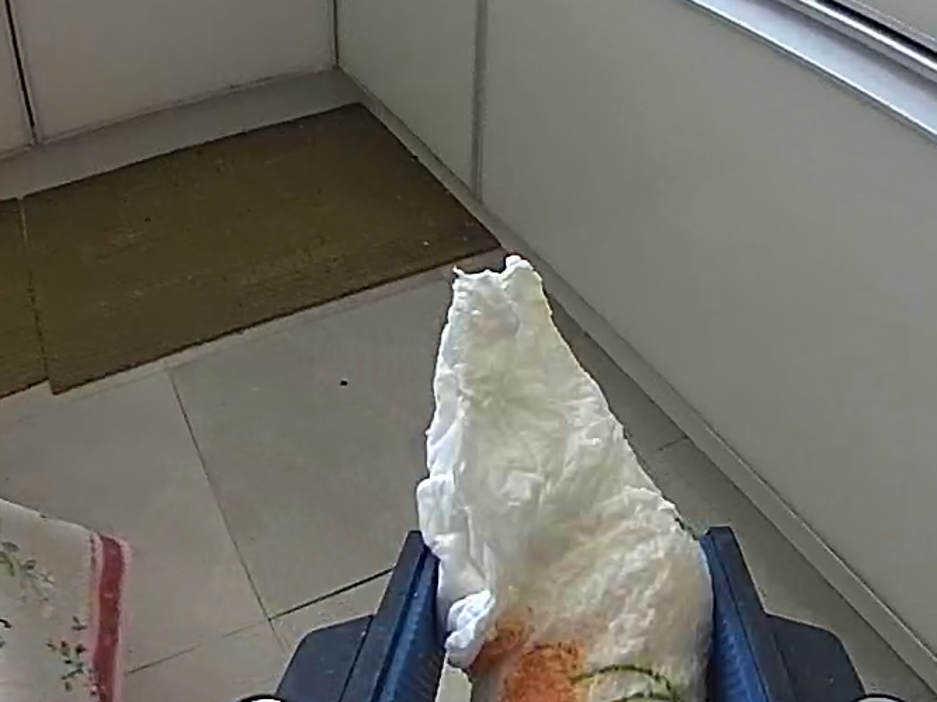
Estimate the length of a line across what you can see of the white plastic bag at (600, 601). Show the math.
True size: about 3.2 cm
Opposite edges: (447, 638), (708, 575)
Apparent size = sqrt((708 - 447)^2 + (638 - 575)^2) = 268 px
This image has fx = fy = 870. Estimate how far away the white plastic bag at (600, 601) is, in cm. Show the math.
Distance from the camera = focal length * true size / apparent size = 870 * 3.2 / 268 = 10.4 cm
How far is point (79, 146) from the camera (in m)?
0.92
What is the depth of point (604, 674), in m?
0.09
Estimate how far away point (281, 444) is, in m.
0.69
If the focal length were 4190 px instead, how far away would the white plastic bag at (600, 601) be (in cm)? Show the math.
Distance from the camera = focal length * true size / apparent size = 4190 * 3.2 / 268 = 50.0 cm
